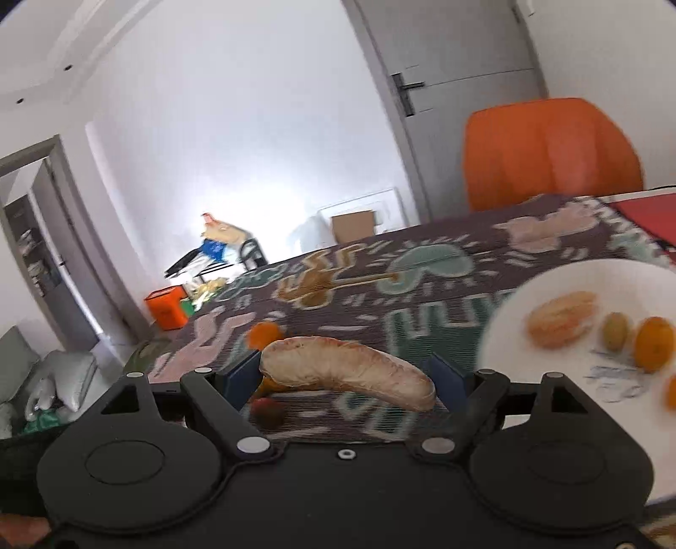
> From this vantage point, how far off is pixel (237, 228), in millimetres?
1910
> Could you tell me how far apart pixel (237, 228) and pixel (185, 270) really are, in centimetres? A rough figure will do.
46
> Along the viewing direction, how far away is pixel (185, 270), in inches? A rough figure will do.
75
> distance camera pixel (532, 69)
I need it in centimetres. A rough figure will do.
114
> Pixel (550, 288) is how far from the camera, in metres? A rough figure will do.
0.21
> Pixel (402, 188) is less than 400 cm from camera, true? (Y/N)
Y
